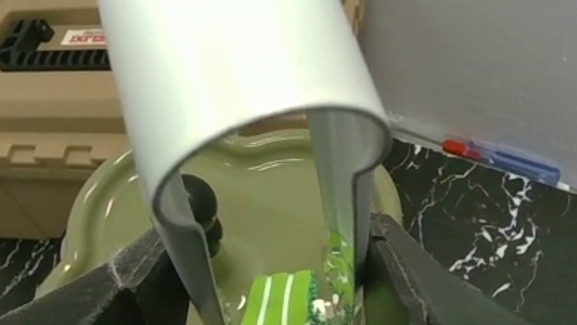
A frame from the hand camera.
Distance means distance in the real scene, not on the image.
Straight-line distance, point (408, 97) to point (244, 149): 34cm.
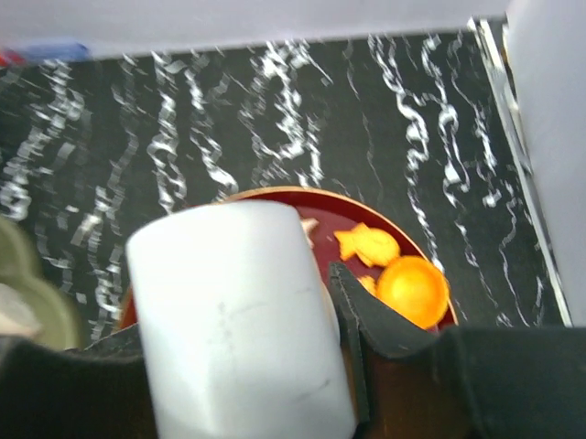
Straight-line distance, point (262, 150) to point (265, 62): 12cm.
